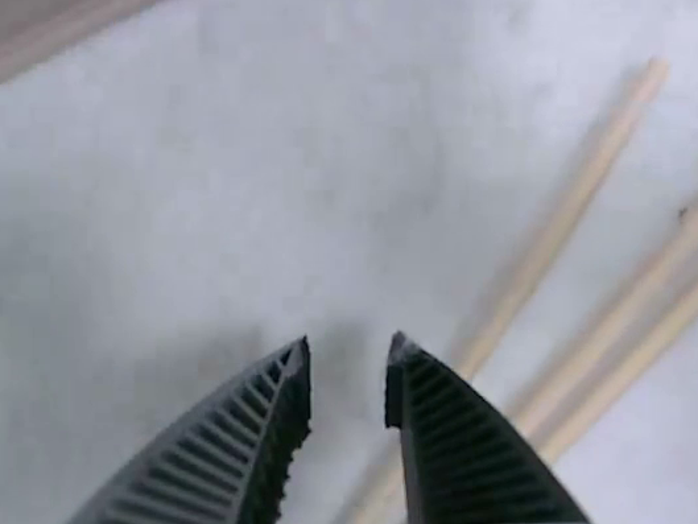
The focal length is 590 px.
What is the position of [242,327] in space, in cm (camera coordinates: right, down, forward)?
(-2.7, 1.6, 14.8)

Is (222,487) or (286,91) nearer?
(222,487)

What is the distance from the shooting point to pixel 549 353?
0.457 ft

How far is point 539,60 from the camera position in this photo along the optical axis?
128 millimetres

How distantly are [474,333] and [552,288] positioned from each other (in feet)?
0.067

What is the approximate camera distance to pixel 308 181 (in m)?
0.139

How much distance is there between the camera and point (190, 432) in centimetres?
9.8

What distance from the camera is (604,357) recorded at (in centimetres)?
13.8

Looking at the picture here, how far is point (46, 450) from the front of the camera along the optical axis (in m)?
0.162

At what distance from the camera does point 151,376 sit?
154 mm

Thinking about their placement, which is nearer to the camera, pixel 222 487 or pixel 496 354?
pixel 222 487

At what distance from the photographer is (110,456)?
16.0 cm

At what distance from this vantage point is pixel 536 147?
0.429 ft

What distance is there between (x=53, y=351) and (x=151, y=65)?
0.078 m

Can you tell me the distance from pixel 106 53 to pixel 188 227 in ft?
0.145

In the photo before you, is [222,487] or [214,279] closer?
[222,487]

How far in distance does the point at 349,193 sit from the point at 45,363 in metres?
0.092

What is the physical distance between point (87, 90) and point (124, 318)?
0.056m

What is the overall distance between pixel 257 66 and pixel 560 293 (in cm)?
8.6

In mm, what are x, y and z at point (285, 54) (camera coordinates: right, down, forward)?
(-14, -47, 134)

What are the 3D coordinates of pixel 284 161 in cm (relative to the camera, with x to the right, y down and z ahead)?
(-1.5, -2.3, 13.8)
